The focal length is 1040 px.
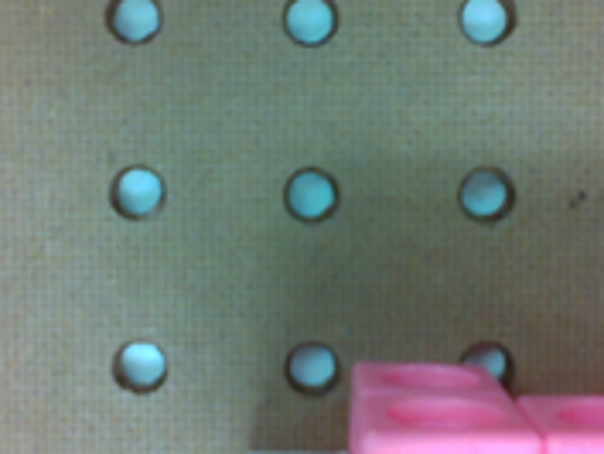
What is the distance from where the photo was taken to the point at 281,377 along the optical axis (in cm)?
15.3

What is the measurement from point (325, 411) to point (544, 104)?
0.178ft

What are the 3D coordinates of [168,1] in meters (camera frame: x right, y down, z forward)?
(-0.019, -0.032, 0.149)

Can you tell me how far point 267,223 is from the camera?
15.1 centimetres

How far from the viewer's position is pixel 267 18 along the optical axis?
14.9cm

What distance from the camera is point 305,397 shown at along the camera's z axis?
0.153m

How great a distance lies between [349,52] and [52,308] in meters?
0.056

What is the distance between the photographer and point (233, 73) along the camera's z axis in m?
0.149

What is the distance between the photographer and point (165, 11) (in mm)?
149

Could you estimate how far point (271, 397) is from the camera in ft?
0.502

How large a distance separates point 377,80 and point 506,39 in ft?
0.063

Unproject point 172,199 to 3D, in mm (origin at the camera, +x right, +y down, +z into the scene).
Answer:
(-19, -4, 151)

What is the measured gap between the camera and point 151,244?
0.152 meters

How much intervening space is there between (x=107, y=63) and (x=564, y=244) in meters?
0.070

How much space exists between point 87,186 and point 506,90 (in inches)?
2.43

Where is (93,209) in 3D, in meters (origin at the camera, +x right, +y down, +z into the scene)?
(-0.030, -0.002, 0.151)

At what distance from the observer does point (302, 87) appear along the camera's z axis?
14.9cm
